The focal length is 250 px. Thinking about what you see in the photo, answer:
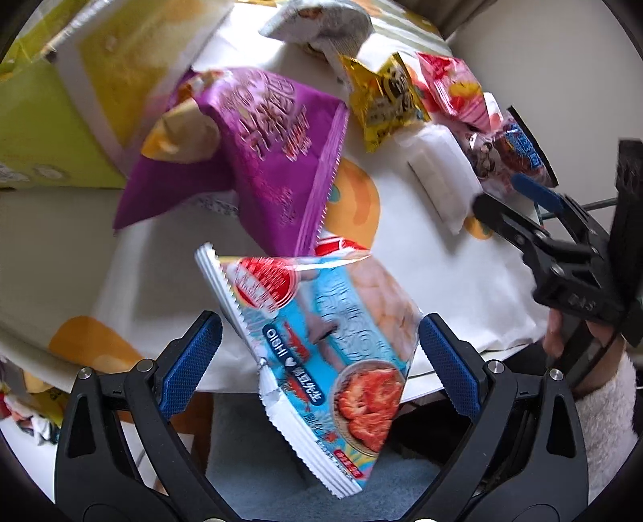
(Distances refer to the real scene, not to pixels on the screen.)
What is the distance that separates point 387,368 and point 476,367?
0.129 ft

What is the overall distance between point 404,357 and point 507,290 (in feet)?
0.721

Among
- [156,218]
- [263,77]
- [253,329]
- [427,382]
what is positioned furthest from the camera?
[427,382]

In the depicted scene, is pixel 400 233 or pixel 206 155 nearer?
pixel 206 155

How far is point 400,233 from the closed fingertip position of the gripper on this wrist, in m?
0.112

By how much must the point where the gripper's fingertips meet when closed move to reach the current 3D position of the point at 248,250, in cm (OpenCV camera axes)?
(-4.8, -3.3, 2.7)

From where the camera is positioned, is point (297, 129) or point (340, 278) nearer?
point (340, 278)

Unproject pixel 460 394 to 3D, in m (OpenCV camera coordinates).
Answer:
(0.048, 0.051, 0.065)

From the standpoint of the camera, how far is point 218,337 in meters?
0.102

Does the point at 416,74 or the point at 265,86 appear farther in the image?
the point at 416,74

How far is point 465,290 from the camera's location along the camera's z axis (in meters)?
0.221

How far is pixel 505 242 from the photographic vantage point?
0.247m

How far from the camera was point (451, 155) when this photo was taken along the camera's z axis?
19.6 cm

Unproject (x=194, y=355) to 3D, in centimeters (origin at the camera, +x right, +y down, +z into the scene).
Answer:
(-4.9, 4.1, 7.9)

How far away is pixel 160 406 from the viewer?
0.170ft

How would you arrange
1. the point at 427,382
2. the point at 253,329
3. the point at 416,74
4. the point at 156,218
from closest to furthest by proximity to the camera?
the point at 253,329, the point at 156,218, the point at 427,382, the point at 416,74

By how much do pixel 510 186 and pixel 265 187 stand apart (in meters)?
0.263

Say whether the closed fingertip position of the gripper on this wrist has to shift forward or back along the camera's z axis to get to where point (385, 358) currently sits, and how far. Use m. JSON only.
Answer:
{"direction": "back", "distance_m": 0.036}

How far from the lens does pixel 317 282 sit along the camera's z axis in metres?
0.096

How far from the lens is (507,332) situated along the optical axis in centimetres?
20.4

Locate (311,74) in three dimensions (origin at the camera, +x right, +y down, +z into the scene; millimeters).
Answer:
(-10, -178, 207)

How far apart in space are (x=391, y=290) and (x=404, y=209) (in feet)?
0.407

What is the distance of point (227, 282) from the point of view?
0.084 metres

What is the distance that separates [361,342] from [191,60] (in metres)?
0.258

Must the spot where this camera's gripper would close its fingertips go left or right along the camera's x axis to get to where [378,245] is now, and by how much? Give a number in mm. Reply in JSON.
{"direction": "right", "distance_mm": 45}

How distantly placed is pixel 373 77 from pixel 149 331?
24.4 centimetres

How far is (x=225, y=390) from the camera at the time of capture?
0.132 meters
